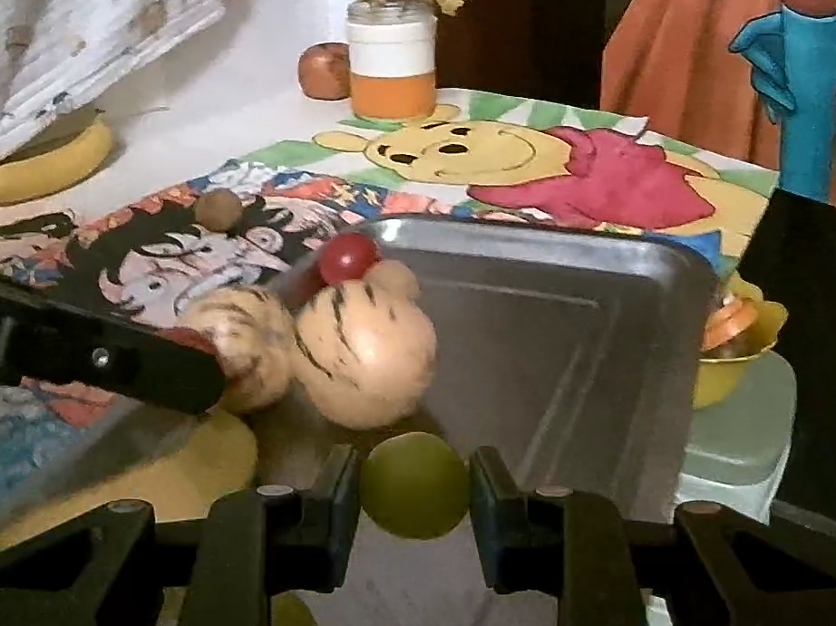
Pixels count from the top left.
Q: How far is it from the green fruit at column 413, row 476 over to the banana at column 45, row 173? A rough figure will do.
A: 0.46 m
Q: Do you know how wide the jar is? A rough figure will do.
A: 0.08 m
Q: How far from the camera would you say the green fruit at column 413, row 476 is? A rough figure will do.
A: 0.14 m
Q: how far away is the banana from the camera in this shot
A rough figure will do.
A: 0.47 m
